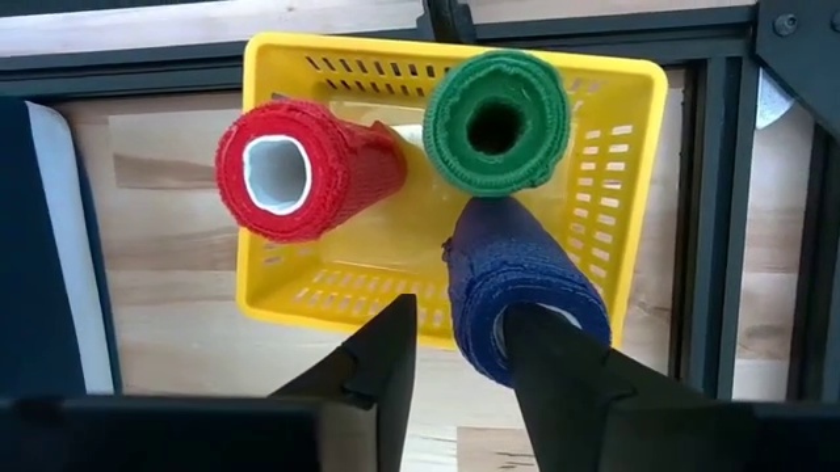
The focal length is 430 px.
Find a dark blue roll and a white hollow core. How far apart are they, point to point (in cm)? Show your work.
Dark blue roll: at (508, 262), depth ≈ 10.4 cm
White hollow core: at (278, 165), depth ≈ 12.1 cm
Offset in the image plane ≈ 6.8 cm
Depth offset = 12.1 − 10.4 = 1.7 cm
Distance = √(offset in the image plane² + depth offset²) = √(6.8² + 1.7²) = 7.0 cm
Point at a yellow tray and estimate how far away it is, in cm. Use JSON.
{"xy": [322, 283], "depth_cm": 20.4}
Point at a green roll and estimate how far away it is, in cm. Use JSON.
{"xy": [505, 157], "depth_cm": 11.5}
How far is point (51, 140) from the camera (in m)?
0.217
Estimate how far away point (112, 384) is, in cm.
24.8
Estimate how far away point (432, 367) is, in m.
0.228
